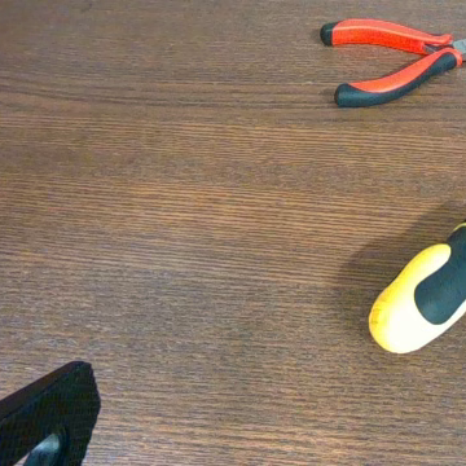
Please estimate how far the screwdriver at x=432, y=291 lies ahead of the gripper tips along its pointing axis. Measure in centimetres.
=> about 6.6 cm
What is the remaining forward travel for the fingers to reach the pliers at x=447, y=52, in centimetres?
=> about 20.4 cm
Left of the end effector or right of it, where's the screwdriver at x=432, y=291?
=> right
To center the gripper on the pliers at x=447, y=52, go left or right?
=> right
